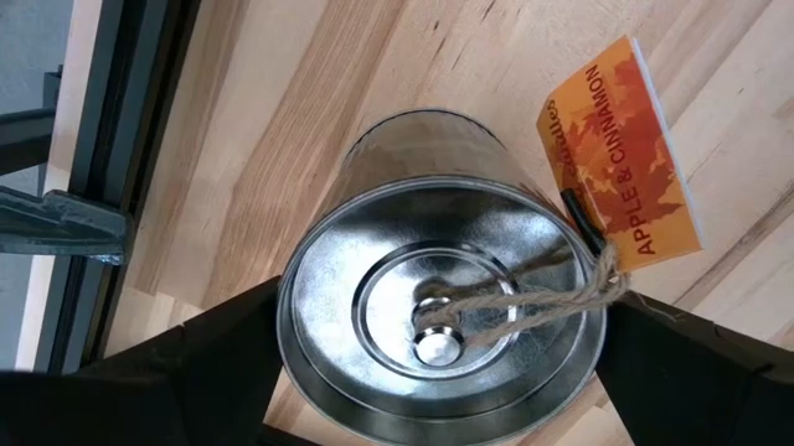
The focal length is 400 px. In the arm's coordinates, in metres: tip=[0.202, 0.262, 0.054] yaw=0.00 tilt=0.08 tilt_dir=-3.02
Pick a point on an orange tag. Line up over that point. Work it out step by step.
Orange tag: at (602, 128)
Going straight down, the gripper lands at: (437, 296)
Error right in the picture ≈ 0.035 m
Error up in the picture ≈ 0.046 m
Picture right, in the arm's axes = (cos(yaw), sin(yaw)) = (cos(0.00), sin(0.00)) = (1.000, 0.000)
Picture up, in the arm's axes = (-sin(yaw), cos(yaw)) = (0.000, 1.000)
Move = error right × picture right + error up × picture up = 0.035 × (1.000, 0.000) + 0.046 × (0.000, 1.000) = (0.035, 0.046) m
Target = tip + move = (0.202, 0.262) + (0.035, 0.046) = (0.237, 0.308) m
Distance to move = √(0.035² + 0.046²) = 0.058 m
Lined up before moving (within 0.02 m)? 0.058 ≥ 0.02, so no
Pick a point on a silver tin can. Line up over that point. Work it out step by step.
Silver tin can: at (439, 221)
Going straight down, the gripper lands at: (437, 296)
Error right in the picture ≈ 0.000 m
Error up in the picture ≈ 0.028 m
Picture right, in the arm's axes = (cos(yaw), sin(yaw)) = (cos(0.00), sin(0.00)) = (1.000, 0.000)
Picture up, in the arm's axes = (-sin(yaw), cos(yaw)) = (0.000, 1.000)
Move = error right × picture right + error up × picture up = 0.000 × (1.000, 0.000) + 0.028 × (0.000, 1.000) = (0.000, 0.028) m
Target = tip + move = (0.202, 0.262) + (0.000, 0.028) = (0.202, 0.290) m
Distance to move = √(0.000² + 0.028²) = 0.028 m
Lined up before moving (within 0.02 m)? 0.028 ≥ 0.02, so no
